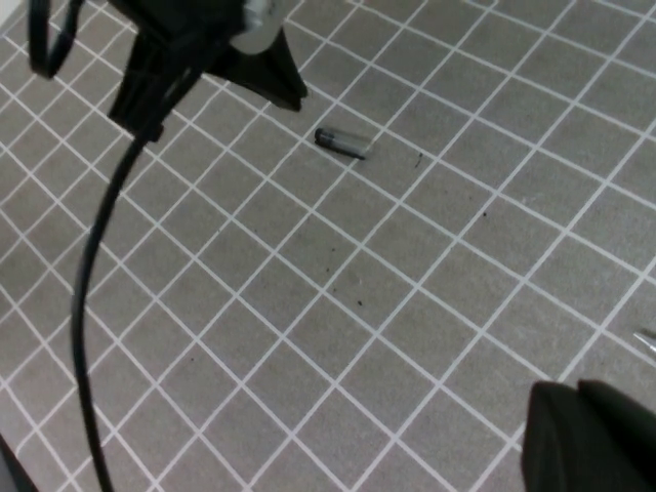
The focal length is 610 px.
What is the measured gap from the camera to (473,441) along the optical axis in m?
0.327

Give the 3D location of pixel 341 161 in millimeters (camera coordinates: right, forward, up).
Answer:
(15, 424, 63)

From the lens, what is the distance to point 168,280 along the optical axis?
15.75 inches

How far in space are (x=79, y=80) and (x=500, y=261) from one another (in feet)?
1.169

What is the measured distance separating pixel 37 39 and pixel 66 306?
0.563 feet

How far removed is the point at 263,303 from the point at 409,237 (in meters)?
0.100

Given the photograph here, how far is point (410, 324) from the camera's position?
1.186 feet

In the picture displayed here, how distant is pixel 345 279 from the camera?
38.1cm

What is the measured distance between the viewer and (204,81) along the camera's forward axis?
1.568ft

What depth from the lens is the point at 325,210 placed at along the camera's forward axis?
16.01 inches

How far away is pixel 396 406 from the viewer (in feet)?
1.118

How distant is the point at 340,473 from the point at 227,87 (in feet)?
0.962

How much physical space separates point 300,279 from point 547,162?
17.5 cm

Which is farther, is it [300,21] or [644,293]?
[300,21]

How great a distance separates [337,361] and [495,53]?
9.98 inches

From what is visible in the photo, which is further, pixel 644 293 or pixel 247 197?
pixel 247 197

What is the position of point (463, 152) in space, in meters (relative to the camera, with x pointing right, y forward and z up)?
(0.096, 0.411, 0.067)

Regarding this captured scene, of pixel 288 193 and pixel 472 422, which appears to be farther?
pixel 288 193

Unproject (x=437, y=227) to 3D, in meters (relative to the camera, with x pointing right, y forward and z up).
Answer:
(0.074, 0.388, 0.016)

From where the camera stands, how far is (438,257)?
37.8 cm

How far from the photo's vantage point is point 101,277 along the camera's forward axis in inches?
16.12
